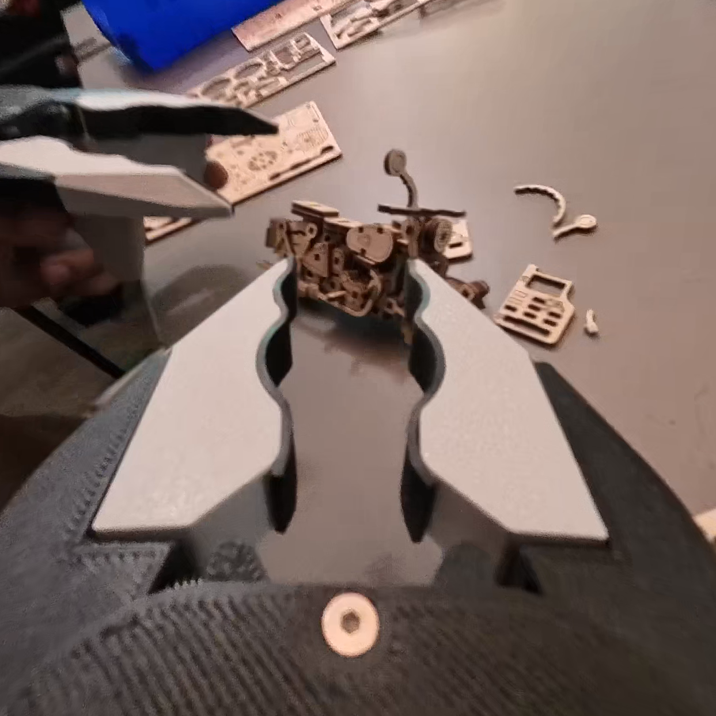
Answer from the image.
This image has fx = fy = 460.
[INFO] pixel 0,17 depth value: 0.80 meters
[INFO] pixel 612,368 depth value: 0.19 meters
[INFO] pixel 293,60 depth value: 0.42 meters
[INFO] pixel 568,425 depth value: 0.08 meters
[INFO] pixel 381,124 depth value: 0.32 meters
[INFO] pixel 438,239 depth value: 0.19 meters
